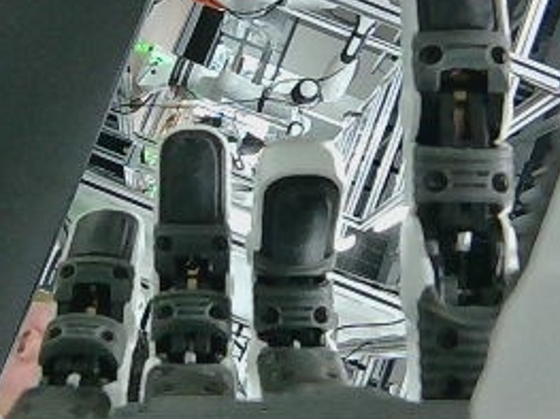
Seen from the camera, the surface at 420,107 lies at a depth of 178 millimetres.
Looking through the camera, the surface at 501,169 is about 176 millimetres away.
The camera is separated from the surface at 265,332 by 222 millimetres.
